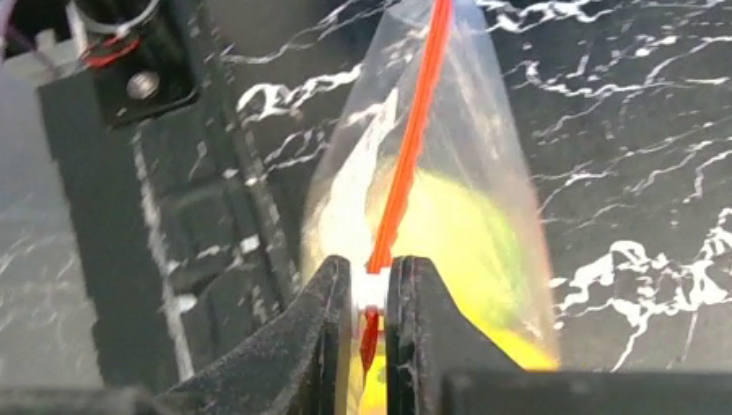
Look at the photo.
Which one is farther, camera-wise: the point at x=88, y=85 or the point at x=417, y=363?
Answer: The point at x=88, y=85 is further away.
how far the point at x=88, y=85 from the point at x=181, y=95
Answer: roughly 7.3 cm
Please give distance of the point at x=30, y=155 from the point at x=417, y=363.
Answer: My estimate is 49.1 cm.
Q: distance between the point at x=38, y=134 and the point at x=397, y=282?
Answer: I'd say 45.8 cm.
